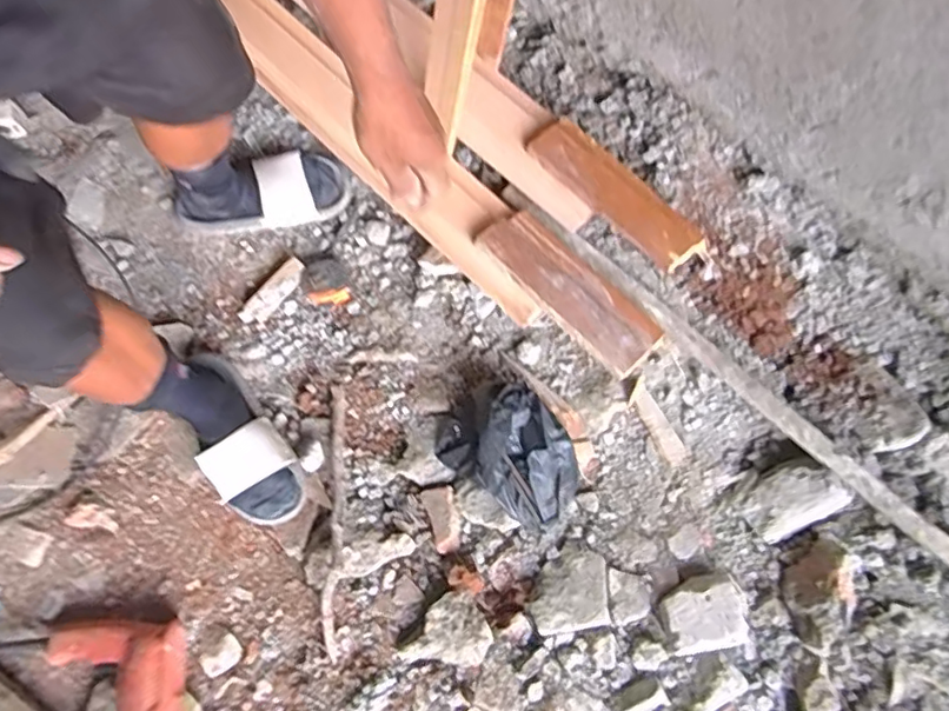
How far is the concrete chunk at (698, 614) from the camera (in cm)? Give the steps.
Edge pixels: (661, 620), (746, 603)
True size: about 11.2 cm
Apparent size = sqrt((746 - 661)^2 + (620 - 603)^2) = 87 px
Focal length: about 660 px
Distance from the camera = focal length * true size / apparent size = 660 * 11.2 / 87 = 85.0 cm
